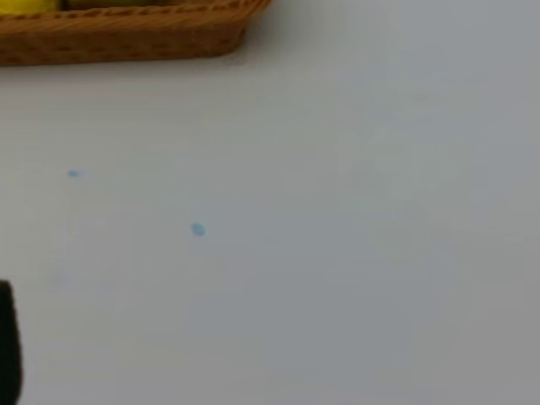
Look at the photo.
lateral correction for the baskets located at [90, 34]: left 119 millimetres
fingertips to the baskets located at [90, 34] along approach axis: 406 millimetres
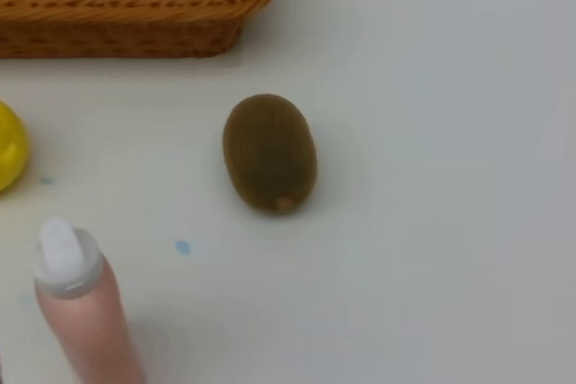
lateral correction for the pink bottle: left 69 millimetres
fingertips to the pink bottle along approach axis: 164 millimetres
